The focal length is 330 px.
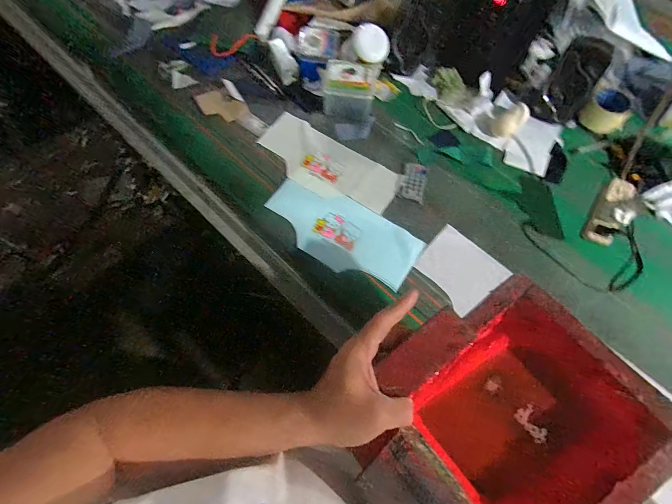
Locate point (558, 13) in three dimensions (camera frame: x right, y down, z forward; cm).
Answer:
(52.9, -56.8, 78.2)

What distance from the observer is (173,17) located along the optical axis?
2.756ft

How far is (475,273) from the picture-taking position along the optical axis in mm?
569

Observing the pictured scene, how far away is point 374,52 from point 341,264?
465mm

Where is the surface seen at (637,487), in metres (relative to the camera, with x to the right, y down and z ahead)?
(0.269, 0.211, 0.294)

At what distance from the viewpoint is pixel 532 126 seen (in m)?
0.71

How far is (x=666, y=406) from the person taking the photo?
30.4 centimetres

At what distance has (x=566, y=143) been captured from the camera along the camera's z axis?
71.1cm

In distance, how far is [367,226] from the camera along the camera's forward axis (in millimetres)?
602

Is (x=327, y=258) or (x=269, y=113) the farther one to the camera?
(x=269, y=113)

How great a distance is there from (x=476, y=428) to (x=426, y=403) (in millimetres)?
60

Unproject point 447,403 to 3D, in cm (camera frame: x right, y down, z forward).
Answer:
(12.8, 17.4, 37.7)

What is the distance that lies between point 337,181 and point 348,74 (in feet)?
0.75

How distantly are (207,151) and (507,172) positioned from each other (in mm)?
604

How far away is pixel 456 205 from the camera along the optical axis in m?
0.64

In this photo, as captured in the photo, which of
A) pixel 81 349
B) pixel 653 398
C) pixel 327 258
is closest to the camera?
pixel 653 398

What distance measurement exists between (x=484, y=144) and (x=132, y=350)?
934 millimetres

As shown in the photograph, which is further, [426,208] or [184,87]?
[184,87]

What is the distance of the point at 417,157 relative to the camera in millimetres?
677

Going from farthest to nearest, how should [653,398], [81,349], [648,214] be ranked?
1. [81,349]
2. [648,214]
3. [653,398]

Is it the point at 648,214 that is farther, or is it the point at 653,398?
the point at 648,214

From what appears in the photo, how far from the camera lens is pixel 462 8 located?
0.69 m

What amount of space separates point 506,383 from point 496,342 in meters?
0.04
